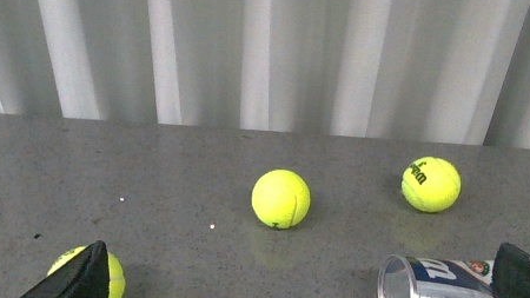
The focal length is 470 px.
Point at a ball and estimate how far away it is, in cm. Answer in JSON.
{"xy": [282, 191], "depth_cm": 52.5}
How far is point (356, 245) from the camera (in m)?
0.537
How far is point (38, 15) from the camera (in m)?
0.703
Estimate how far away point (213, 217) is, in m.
0.568
